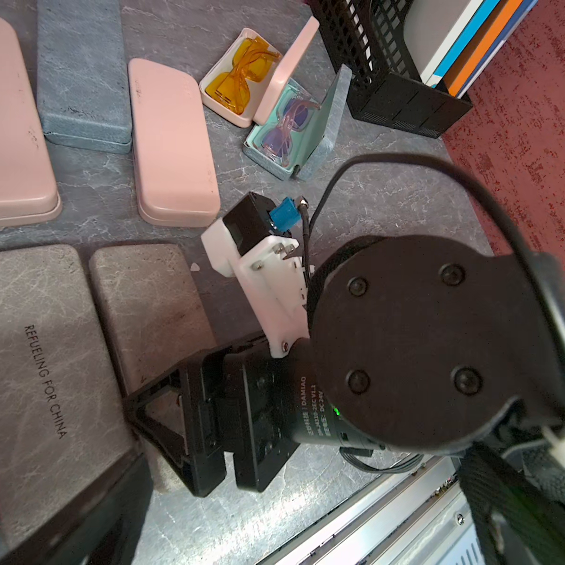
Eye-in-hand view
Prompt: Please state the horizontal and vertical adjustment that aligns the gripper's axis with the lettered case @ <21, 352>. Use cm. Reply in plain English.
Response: Aligning the claw with the lettered case @ <21, 352> in the gripper frame takes 17.0 cm left and 3.3 cm down.

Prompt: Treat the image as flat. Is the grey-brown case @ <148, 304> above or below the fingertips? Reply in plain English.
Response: In the image, the grey-brown case @ <148, 304> is above the fingertips.

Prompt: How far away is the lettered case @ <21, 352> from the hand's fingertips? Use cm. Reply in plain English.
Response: Estimated at 19.4 cm.

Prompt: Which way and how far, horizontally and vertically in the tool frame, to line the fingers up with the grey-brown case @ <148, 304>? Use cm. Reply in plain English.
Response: Move the gripper 11.8 cm left and 3.3 cm down.

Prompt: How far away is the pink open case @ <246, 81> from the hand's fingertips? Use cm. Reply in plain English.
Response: Estimated at 43.2 cm.

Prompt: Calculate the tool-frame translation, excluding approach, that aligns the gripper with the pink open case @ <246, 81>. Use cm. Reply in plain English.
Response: Aligning the claw with the pink open case @ <246, 81> in the gripper's own frame takes 7.8 cm left and 11.7 cm up.

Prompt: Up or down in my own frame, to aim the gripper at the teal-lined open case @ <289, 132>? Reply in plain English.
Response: It's up in the gripper's frame.

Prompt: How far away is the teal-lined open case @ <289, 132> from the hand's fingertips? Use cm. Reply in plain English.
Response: Estimated at 41.4 cm.

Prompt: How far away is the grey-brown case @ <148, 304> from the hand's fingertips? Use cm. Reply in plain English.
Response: Estimated at 18.7 cm.

